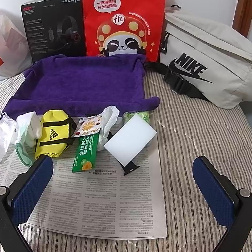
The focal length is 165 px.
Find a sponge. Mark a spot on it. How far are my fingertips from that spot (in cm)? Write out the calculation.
Where the fingertips would meet: at (124, 154), depth ~ 12.9 cm
Sponge: at (132, 140), depth ~ 27.3 cm
Forward = object depth - fingertip depth = 27.3 - 12.9 = 14.4 cm
Right of the fingertips ~ 1.4 cm
Down from the fingertips ~ 1.6 cm
Distance = sqrt(forward**2 + right**2 + down**2) = sqrt(14.4**2 + 1.4**2 + 1.6**2) = 14.6 cm
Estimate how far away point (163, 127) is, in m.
0.351
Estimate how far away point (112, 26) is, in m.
0.430
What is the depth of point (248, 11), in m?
0.386
